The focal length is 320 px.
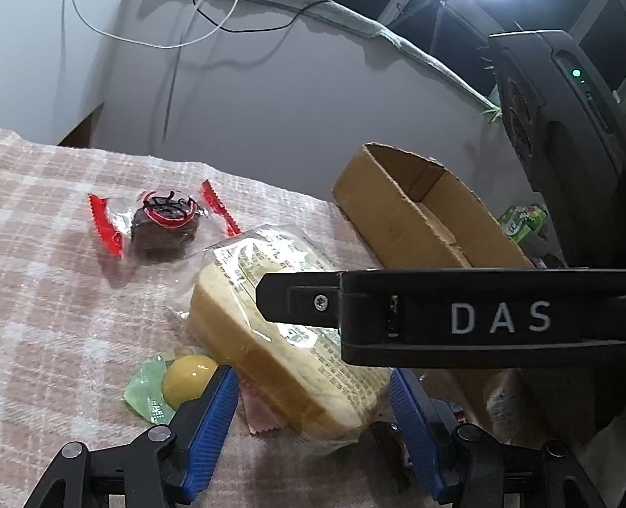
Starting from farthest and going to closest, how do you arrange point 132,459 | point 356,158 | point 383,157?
point 383,157, point 356,158, point 132,459

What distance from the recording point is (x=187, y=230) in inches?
6.62

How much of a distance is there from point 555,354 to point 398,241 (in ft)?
0.64

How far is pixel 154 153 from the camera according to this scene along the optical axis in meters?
0.60

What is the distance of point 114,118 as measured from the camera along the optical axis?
20.47 inches

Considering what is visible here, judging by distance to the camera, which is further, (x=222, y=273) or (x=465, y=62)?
(x=465, y=62)

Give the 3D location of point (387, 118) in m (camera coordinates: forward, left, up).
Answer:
(0.623, -0.158, 0.293)

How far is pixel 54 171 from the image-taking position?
6.54 inches

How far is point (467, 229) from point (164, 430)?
366mm

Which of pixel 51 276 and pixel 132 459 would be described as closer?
pixel 132 459

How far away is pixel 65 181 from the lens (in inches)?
6.56

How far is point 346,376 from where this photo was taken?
0.13 meters

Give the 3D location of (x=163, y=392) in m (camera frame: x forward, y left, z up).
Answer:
(0.116, 0.065, -0.058)

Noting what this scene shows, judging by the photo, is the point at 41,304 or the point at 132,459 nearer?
the point at 132,459

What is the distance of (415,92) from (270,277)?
0.63 meters

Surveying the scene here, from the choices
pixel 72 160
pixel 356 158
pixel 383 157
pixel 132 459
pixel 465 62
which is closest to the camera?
pixel 132 459

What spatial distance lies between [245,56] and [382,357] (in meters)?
0.60

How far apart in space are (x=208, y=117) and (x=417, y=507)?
0.66 m

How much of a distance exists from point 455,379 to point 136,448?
21.7 centimetres

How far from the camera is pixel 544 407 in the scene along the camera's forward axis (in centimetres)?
7.7

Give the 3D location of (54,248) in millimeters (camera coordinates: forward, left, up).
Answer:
(135, 146, 8)

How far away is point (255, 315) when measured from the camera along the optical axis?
13.1cm

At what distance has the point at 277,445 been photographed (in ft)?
0.41
